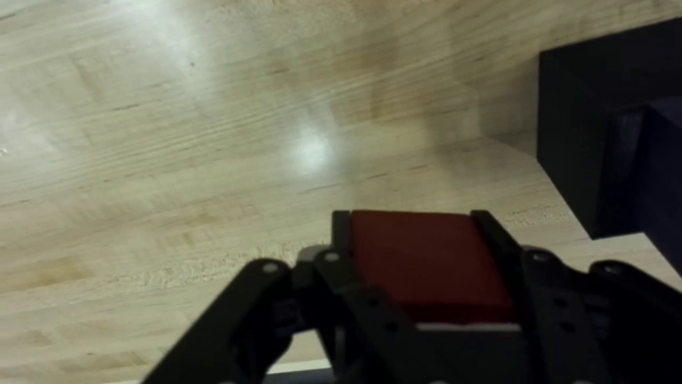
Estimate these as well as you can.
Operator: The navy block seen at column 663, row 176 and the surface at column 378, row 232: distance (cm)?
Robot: 9.9
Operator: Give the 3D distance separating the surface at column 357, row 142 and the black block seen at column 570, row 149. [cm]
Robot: 10.8
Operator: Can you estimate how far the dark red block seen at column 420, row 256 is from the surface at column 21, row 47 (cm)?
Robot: 22.8
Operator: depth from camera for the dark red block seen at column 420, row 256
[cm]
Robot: 13.8
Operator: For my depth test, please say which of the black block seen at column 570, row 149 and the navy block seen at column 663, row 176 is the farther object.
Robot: black block
